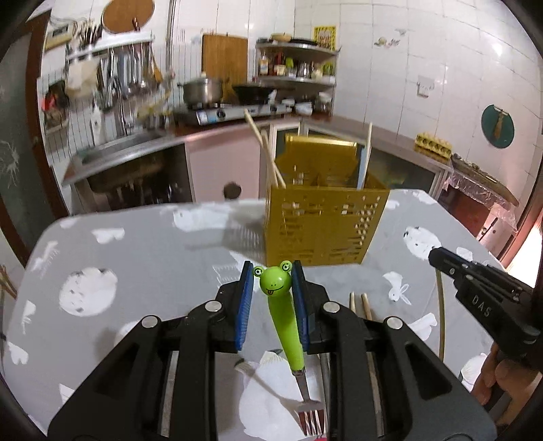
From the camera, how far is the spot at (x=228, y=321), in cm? 7.2 cm
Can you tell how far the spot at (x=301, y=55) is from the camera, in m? 1.509 m
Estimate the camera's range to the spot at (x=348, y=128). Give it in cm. 126.8 cm
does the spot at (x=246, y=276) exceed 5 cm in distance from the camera Yes
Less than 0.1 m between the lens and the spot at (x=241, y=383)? No
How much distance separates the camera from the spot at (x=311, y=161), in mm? 283 mm
